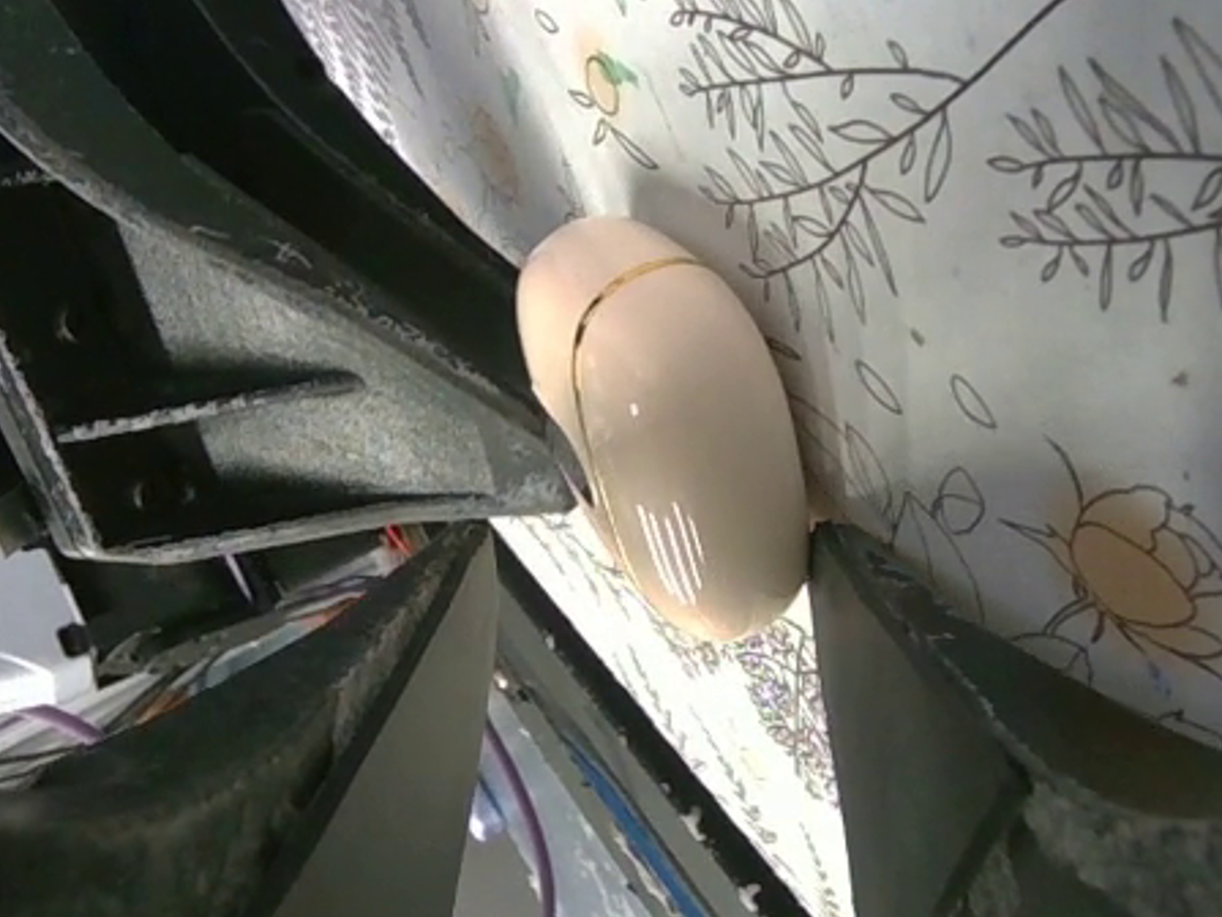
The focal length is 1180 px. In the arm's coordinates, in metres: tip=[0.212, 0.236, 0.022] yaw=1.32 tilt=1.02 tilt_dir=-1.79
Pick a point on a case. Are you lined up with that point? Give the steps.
Case: pixel (672, 438)
Spot straight below the gripper: (654, 540)
Gap right in the picture ≈ -0.002 m
Gap up in the picture ≈ 0.018 m
Picture right, in the arm's axes = (cos(yaw), sin(yaw)) = (cos(1.32), sin(1.32)) = (0.248, 0.969)
Picture up, in the arm's axes = (-sin(yaw), cos(yaw)) = (-0.969, 0.248)
Move = gap right · picture right + gap up · picture up = -0.002 · (0.248, 0.969) + 0.018 · (-0.969, 0.248) = (-0.018, 0.003) m
Goal = tip + move = (0.212, 0.236) + (-0.018, 0.003) = (0.194, 0.239) m
Length of the move = √((-0.018)² + 0.003²) = 0.018 m
Lined up (within 0.02 m)? 0.018 < 0.02, so yes
